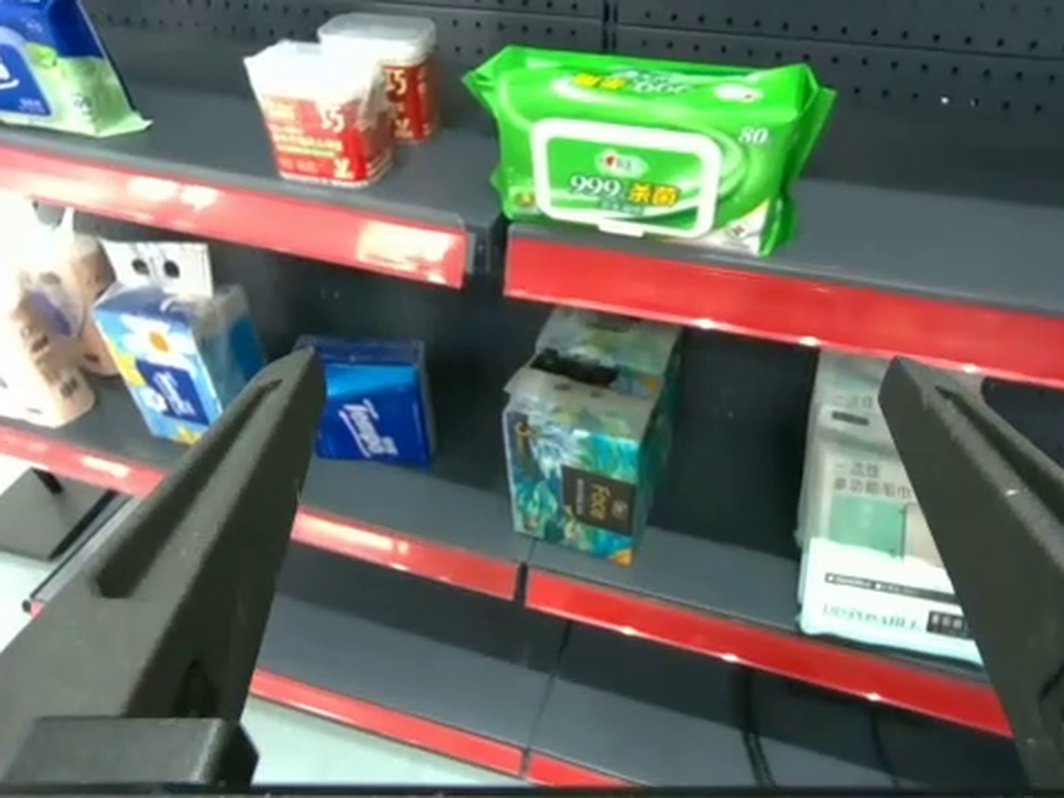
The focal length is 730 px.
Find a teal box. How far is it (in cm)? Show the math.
Location: (182, 340)
Edge pixels: (123, 377), (250, 319)
Span in pixels = sqrt((250 - 123)^2 + (377 - 319)^2) = 140 px
Real span: about 14.6 cm
Distance from the camera = focal length * real span / span in pixels = 730 * 14.6 / 140 = 76.1 cm
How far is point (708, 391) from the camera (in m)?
0.892
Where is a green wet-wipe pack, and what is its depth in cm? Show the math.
Location: (655, 147)
Edge pixels: (502, 141), (805, 161)
Span in pixels = sqrt((805 - 502)^2 + (161 - 141)^2) = 304 px
Real span: about 18.1 cm
Distance from the camera = focal length * real span / span in pixels = 730 * 18.1 / 304 = 43.5 cm
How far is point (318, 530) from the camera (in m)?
0.779
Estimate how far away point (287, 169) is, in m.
0.522
